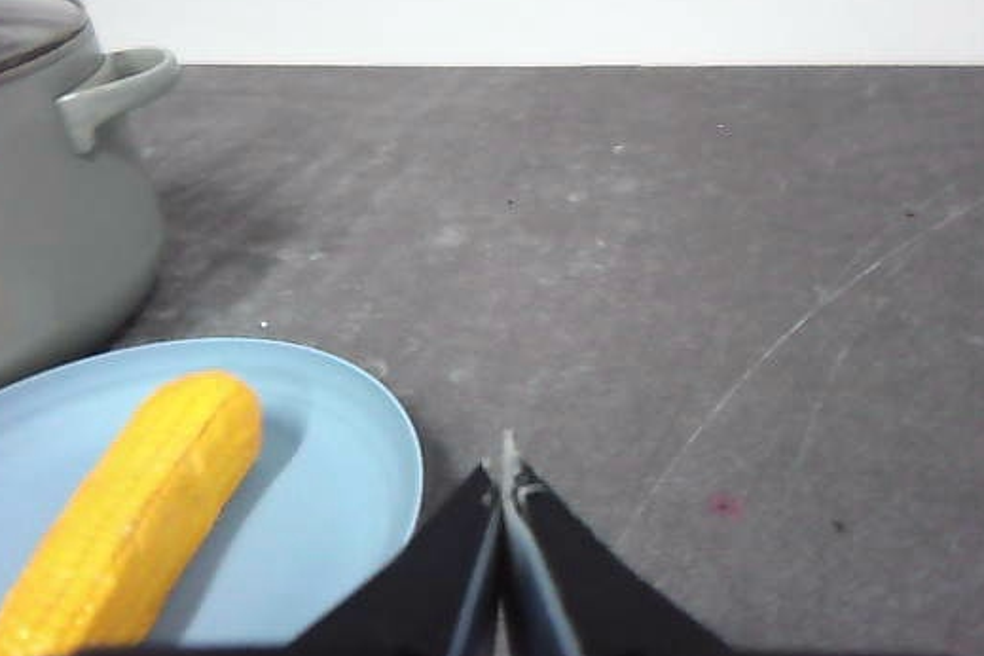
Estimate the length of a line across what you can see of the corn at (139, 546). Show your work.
Physical size ≈ 3.8 cm
Edges: (71, 503), (180, 572)
Size in pixels = √((180 − 71)² + (572 − 503)²) = 129 px
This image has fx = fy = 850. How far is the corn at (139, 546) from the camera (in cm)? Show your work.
Distance = focal length × physical size / size in pixels = 850 × 3.8 / 129 = 25.0 cm
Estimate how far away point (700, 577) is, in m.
0.266
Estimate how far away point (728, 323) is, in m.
0.387
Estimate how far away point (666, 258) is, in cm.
44.3
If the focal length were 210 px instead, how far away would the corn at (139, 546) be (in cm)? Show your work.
Distance = focal length × physical size / size in pixels = 210 × 3.8 / 129 = 6.2 cm
